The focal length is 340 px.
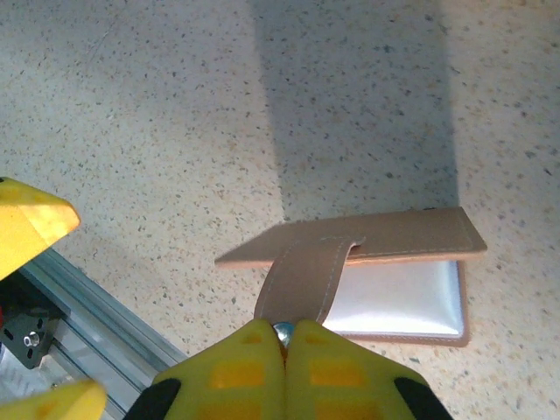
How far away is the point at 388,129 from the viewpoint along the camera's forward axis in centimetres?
20.2

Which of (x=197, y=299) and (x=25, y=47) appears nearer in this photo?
(x=197, y=299)

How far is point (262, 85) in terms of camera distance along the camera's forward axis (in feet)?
0.76

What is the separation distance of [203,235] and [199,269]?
0.03 meters

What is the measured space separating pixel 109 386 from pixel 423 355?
267 millimetres

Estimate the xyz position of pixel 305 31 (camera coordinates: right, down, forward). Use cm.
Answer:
(1.6, -11.7, 21.9)

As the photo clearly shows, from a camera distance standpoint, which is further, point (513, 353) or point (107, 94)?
point (107, 94)

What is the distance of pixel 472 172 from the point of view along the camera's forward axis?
187mm

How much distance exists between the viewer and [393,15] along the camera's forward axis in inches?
7.82

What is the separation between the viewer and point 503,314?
184 millimetres

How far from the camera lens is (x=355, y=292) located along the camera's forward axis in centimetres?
20.6

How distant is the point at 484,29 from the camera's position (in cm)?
18.2

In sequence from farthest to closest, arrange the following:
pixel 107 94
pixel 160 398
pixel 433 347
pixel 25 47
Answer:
pixel 25 47 → pixel 107 94 → pixel 433 347 → pixel 160 398

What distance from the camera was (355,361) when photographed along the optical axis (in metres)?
0.07

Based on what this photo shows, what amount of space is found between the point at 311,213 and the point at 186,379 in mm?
167

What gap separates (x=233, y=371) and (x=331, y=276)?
51mm

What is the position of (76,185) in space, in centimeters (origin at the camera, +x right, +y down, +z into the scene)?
(-18.4, -2.6, 30.5)

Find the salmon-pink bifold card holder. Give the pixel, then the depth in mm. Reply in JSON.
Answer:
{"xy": [376, 247], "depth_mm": 153}
